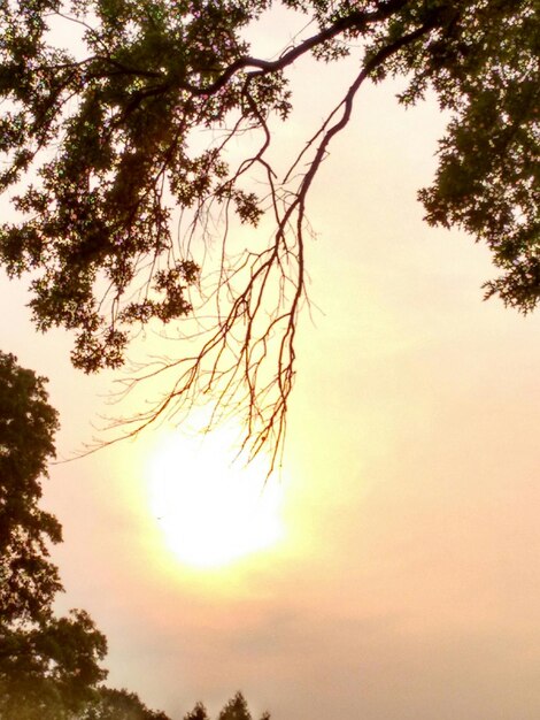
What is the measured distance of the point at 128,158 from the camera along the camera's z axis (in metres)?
10.1

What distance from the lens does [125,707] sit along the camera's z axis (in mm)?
64562

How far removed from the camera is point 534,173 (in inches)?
390

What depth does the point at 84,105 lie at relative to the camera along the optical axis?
35.4ft

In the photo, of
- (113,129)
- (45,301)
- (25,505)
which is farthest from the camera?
(25,505)

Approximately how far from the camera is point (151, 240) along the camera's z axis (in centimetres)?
977

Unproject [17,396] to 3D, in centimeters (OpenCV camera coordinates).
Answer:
(-837, 120, 2453)

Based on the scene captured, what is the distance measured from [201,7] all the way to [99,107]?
2.00 meters

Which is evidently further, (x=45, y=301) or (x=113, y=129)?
(x=45, y=301)

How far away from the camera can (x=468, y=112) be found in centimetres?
1035

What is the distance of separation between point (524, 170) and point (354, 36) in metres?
2.99

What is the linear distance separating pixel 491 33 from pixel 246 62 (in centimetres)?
329

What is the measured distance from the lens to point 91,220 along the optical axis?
1055 cm

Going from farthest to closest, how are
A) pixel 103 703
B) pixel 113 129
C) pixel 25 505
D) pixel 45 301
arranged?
pixel 103 703
pixel 25 505
pixel 45 301
pixel 113 129

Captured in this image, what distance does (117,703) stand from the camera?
6525cm

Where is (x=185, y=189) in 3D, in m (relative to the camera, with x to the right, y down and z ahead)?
(-1.30, -2.62, 11.36)

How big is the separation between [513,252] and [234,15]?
5084 millimetres

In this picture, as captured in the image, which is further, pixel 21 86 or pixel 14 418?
pixel 14 418

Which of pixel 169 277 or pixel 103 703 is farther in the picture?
pixel 103 703

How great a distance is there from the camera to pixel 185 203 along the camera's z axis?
11.2 m

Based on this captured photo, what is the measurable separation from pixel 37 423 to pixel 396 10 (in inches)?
769

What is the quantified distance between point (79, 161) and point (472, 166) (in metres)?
5.47

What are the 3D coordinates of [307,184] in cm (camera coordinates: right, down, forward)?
(34, -159, 670)
